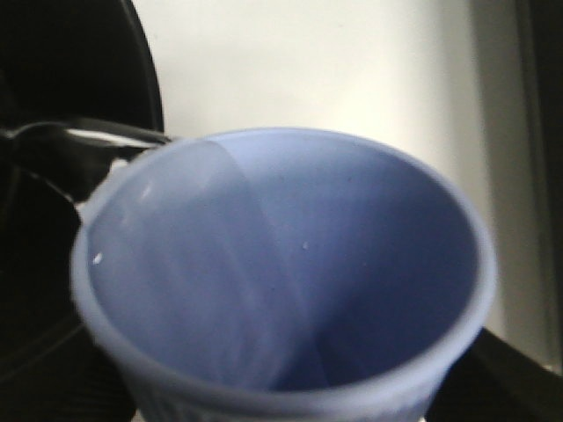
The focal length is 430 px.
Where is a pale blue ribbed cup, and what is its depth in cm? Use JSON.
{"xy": [268, 274], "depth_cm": 14.6}
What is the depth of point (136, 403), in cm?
8.4
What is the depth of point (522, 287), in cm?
34.5
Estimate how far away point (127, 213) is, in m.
0.104
